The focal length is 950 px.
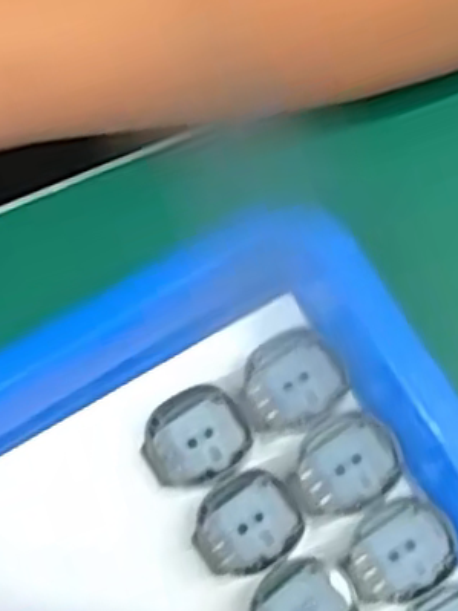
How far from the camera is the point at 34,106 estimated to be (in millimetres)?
259

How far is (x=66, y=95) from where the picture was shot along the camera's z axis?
260mm

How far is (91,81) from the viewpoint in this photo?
258mm

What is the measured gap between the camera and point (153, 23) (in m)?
0.247

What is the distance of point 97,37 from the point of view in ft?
0.818

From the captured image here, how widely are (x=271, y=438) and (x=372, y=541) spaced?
38 mm

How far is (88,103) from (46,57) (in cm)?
1.6

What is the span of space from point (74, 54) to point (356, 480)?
0.133m

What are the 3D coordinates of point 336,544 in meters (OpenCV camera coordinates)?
(0.028, 0.062, 0.241)

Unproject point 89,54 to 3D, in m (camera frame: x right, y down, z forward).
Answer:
(-0.036, -0.065, 0.253)

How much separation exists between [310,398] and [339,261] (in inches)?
1.47

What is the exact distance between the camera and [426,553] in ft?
0.780

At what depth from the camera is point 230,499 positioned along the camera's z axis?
244 millimetres

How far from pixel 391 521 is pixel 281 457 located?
0.112 feet

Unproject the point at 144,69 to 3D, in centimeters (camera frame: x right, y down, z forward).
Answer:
(-2.2, -6.1, 25.5)

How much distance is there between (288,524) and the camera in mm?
242

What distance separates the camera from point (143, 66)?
254mm

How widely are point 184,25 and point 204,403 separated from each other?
0.318 ft
